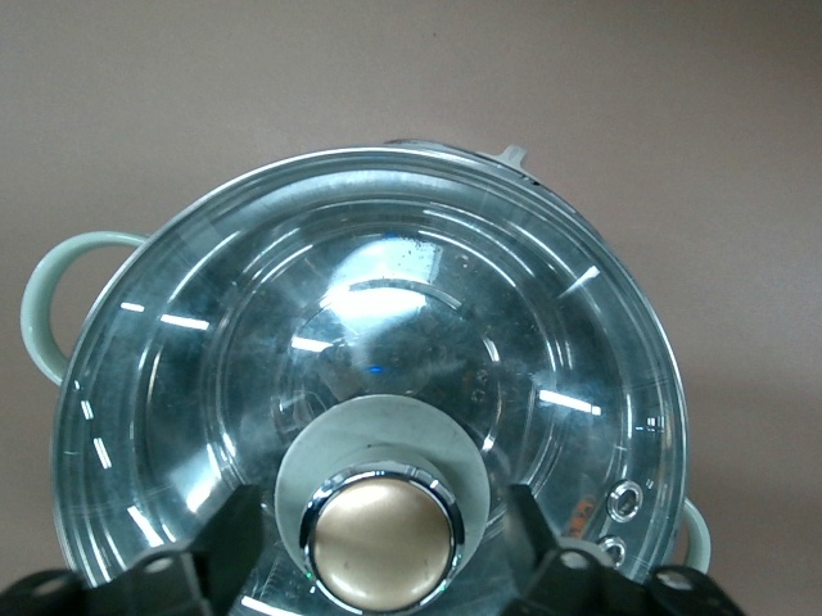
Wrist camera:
The side-to-side move that centers the gripper on the grey loop handle at (46, 356) is 142 mm left.
The grey loop handle at (46, 356) has a depth from the camera of 204 mm.
For pointing at the grey loop handle at (46, 356), the required shift in the wrist image is up.
